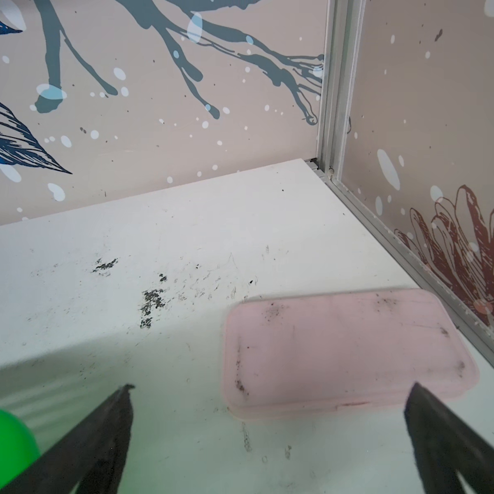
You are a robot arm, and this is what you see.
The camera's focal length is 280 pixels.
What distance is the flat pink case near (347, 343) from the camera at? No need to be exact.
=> 23 cm
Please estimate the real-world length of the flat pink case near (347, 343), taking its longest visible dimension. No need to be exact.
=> 20 cm
